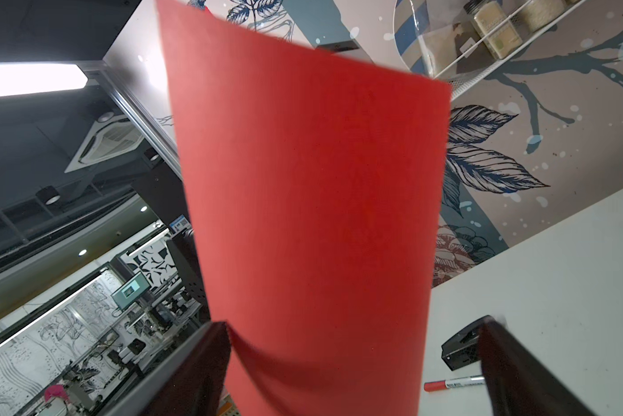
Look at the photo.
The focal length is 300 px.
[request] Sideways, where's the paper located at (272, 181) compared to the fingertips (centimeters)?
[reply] 1.9 centimeters to the left.
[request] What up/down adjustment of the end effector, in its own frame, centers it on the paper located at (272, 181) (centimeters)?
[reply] Estimate: 5.2 centimeters up.
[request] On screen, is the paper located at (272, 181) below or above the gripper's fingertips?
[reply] The paper located at (272, 181) appears above the gripper's fingertips in the photo.
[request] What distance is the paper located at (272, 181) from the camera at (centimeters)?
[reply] It's about 7.3 centimeters away.
